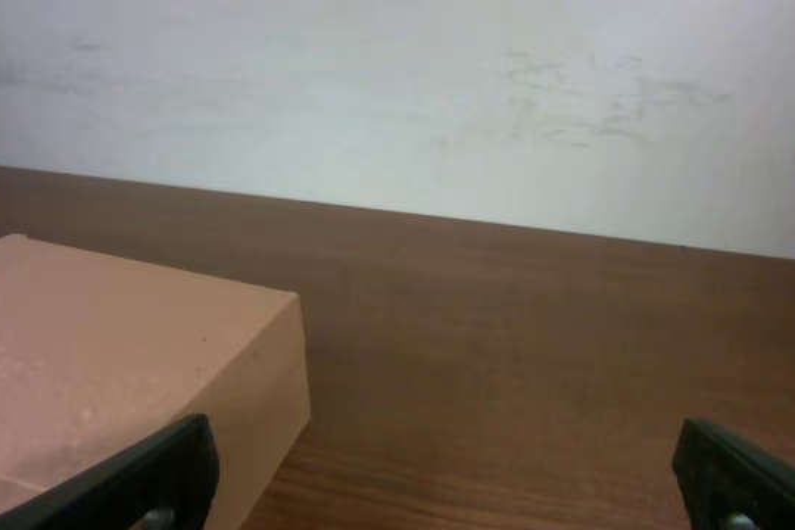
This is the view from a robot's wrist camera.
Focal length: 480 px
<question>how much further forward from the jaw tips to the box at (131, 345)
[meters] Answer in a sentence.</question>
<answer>Measured along the approach axis, the fingertips are short of the box at (131, 345) by 0.11 m.</answer>
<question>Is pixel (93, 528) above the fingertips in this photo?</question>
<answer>No.</answer>
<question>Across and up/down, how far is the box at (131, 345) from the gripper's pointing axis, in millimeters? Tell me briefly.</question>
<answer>Move 147 mm left and 54 mm down.</answer>
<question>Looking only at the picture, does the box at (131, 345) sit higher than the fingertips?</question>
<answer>Yes.</answer>
